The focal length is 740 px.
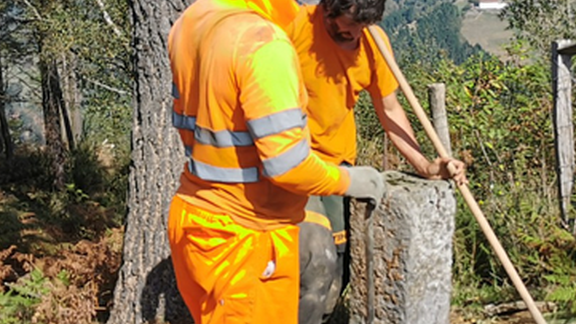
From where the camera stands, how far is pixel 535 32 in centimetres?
1799

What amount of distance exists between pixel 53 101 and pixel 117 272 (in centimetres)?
1292

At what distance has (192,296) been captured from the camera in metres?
2.99

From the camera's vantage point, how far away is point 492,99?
630 centimetres

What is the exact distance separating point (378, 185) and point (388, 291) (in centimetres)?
91

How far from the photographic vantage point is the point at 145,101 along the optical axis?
4874 millimetres

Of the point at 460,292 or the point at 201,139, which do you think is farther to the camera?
the point at 460,292

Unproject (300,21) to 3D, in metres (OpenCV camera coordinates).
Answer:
(0.07, -0.70, 3.65)

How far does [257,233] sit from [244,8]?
0.83m

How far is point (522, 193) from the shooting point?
5284mm

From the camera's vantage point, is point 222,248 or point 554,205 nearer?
point 222,248

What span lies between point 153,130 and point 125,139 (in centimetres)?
1360

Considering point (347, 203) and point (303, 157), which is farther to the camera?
point (347, 203)

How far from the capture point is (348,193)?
305 cm

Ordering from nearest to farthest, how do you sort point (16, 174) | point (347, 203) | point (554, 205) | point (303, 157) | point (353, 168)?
point (303, 157) → point (353, 168) → point (347, 203) → point (554, 205) → point (16, 174)

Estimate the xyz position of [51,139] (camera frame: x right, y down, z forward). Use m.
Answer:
(-5.38, -0.54, 17.58)

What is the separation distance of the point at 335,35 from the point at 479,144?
108 inches

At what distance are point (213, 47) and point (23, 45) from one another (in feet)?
62.4

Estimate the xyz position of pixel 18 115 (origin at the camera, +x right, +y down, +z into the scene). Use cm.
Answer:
(-1092, -193, 3127)

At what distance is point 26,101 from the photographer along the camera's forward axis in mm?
19548

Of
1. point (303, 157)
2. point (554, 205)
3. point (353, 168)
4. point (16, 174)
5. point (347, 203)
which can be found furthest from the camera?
point (16, 174)

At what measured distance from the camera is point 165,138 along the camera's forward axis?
4.87 metres

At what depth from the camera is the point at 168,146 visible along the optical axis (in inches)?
192
